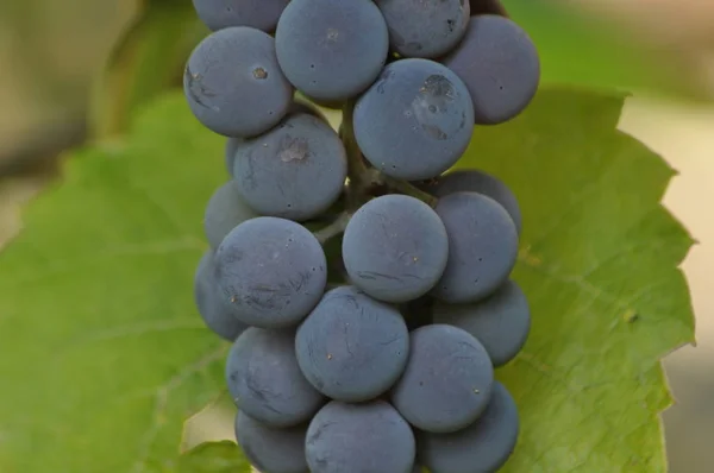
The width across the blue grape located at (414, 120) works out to 1.5 centimetres.
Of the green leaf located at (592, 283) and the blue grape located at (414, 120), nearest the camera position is the blue grape.
